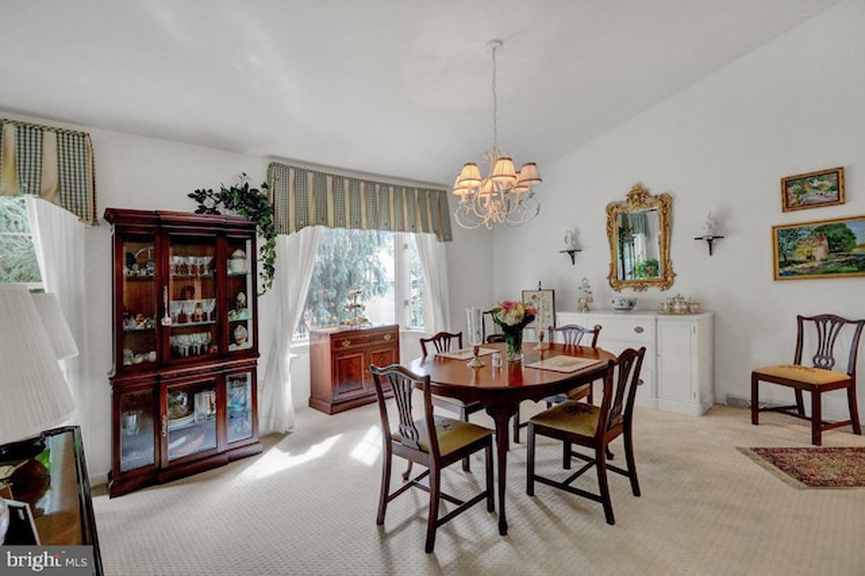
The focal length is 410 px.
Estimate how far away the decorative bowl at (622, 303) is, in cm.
459.8
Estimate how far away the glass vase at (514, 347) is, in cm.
283.2
